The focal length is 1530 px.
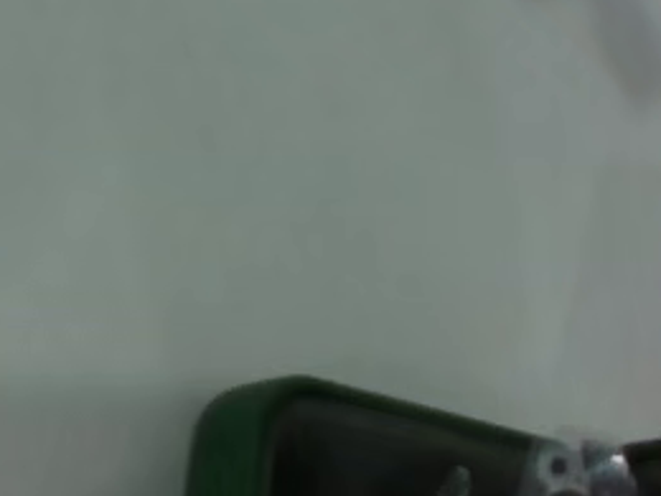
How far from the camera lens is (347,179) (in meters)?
0.235

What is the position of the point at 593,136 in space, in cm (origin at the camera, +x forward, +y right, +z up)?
(27.7, 4.6, 2.0)

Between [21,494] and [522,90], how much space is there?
0.120m

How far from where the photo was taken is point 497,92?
0.262 m

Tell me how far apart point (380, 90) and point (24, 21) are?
0.065 meters

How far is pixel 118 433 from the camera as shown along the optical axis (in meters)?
0.199

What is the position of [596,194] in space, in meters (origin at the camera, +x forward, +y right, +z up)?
(0.275, 0.046, 0.009)

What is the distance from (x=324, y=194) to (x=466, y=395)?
0.041 meters

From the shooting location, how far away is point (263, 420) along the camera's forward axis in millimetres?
201

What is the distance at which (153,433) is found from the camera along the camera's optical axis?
0.665 feet

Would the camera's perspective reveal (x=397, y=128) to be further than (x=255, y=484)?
Yes

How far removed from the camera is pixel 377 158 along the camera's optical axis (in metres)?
0.240

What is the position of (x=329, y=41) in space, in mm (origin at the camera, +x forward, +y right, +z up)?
(237, 0, 32)

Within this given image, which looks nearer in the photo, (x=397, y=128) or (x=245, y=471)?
(x=245, y=471)

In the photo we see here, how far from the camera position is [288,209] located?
226 millimetres

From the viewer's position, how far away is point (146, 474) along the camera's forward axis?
0.201m

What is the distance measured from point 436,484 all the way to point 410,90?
0.214ft

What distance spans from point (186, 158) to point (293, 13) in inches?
1.30

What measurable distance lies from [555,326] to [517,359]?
0.038 feet

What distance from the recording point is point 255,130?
0.224 meters
